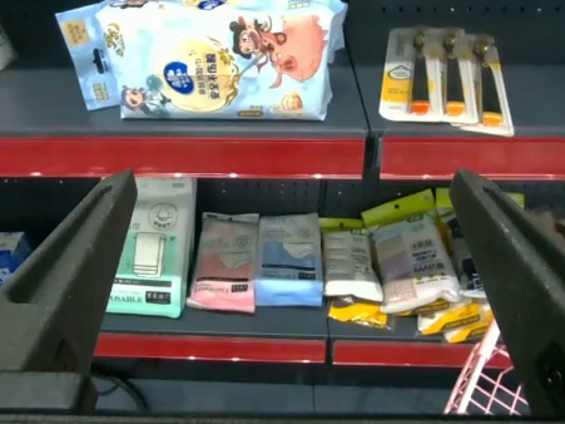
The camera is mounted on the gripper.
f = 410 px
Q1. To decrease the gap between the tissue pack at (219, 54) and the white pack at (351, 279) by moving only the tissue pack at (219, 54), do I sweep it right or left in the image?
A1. Right

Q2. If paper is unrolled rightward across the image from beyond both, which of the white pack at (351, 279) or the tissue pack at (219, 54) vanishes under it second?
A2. The white pack

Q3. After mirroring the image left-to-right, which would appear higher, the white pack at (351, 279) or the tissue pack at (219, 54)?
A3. The tissue pack

